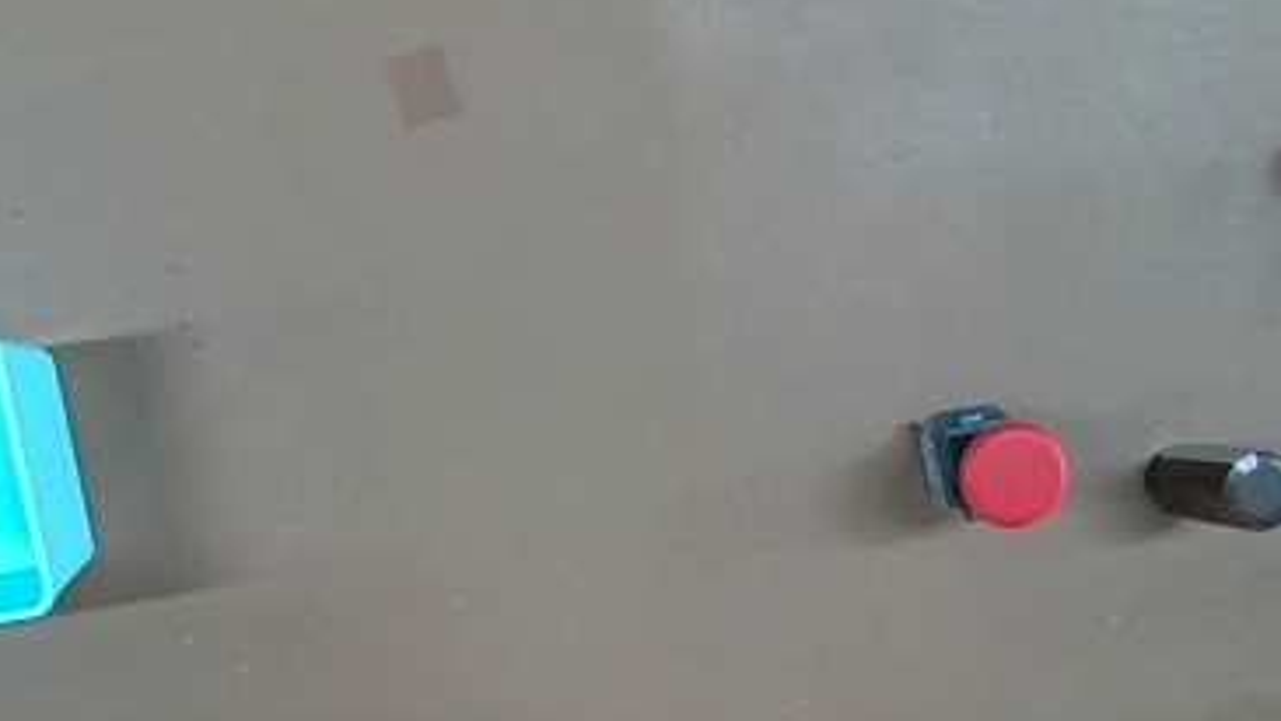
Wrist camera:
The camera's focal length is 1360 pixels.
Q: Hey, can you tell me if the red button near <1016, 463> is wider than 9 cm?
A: No.
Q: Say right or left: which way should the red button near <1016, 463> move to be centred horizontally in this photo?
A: Left.
